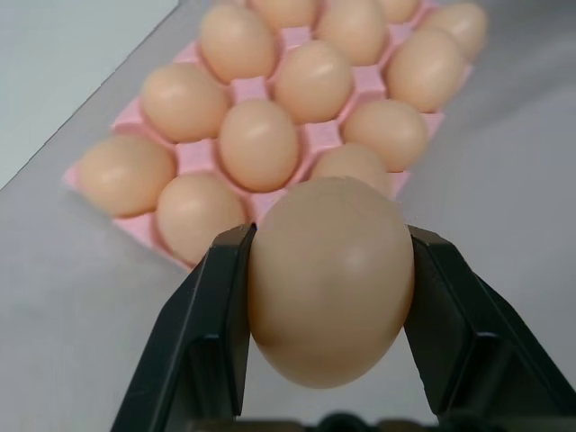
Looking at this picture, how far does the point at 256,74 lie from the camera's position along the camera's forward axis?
0.604 ft

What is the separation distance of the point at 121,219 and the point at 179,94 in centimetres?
6.1

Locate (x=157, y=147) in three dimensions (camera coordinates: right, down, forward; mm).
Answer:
(-60, -32, 163)

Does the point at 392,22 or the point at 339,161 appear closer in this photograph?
the point at 339,161

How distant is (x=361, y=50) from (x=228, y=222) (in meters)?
0.119

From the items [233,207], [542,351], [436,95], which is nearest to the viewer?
[542,351]

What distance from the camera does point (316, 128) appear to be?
17.5 cm

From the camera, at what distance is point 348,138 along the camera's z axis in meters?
0.176

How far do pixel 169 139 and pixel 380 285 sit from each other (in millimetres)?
133

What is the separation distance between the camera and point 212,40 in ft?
0.575

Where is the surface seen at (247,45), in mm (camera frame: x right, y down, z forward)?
(-21, -87, 178)

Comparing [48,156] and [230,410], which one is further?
[48,156]

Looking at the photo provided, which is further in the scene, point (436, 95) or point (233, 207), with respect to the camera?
point (436, 95)

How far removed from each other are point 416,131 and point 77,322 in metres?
0.181

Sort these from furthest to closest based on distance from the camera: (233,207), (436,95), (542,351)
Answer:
(436,95), (233,207), (542,351)

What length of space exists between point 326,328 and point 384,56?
0.584 feet

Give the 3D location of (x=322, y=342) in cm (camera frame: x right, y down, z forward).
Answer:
(0.7, 2.7, 7.6)

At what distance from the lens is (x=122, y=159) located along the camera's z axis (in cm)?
15.0

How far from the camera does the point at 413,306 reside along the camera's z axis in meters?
0.083

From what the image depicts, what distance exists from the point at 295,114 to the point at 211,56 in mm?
52

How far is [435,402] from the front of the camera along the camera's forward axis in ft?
0.236

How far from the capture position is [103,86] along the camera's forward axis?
0.212m

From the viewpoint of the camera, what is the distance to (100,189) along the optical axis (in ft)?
0.477
